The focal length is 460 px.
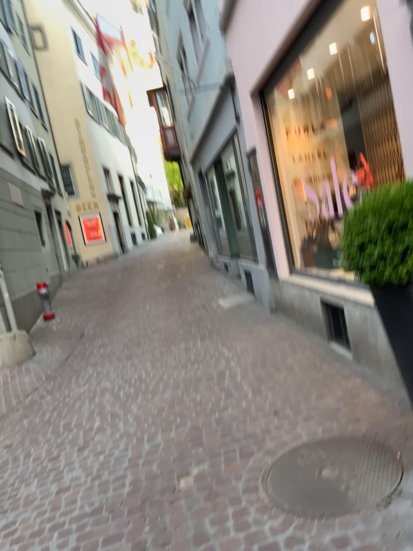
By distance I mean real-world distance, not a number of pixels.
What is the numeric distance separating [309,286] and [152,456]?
2.25 metres

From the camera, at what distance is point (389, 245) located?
5.71 feet

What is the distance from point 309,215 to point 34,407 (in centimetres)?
351

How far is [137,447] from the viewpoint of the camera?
10.6 feet

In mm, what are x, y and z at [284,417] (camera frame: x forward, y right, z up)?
(3068, 523, -987)

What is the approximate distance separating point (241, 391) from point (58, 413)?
1934 millimetres

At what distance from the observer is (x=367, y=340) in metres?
3.28

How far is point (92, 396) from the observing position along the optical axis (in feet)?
15.3

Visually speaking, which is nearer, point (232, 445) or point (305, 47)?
point (232, 445)

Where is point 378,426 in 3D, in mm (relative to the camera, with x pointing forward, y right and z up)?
(2660, 1001, -905)

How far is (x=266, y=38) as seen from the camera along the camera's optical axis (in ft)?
13.3

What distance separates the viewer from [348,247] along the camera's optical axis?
193 cm

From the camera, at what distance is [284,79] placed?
4.53 meters

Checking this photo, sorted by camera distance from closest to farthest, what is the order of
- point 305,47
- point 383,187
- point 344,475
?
point 383,187, point 344,475, point 305,47

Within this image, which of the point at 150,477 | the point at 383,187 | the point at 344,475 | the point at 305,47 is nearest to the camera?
the point at 383,187

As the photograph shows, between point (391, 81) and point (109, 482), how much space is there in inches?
109

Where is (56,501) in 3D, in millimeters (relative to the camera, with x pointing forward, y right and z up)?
(2814, -914, -1418)

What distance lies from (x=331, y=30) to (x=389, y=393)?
104 inches

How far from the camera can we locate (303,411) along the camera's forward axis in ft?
10.1

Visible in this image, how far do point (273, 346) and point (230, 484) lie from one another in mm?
2229

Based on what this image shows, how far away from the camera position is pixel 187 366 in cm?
471

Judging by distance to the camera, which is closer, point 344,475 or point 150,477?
point 344,475
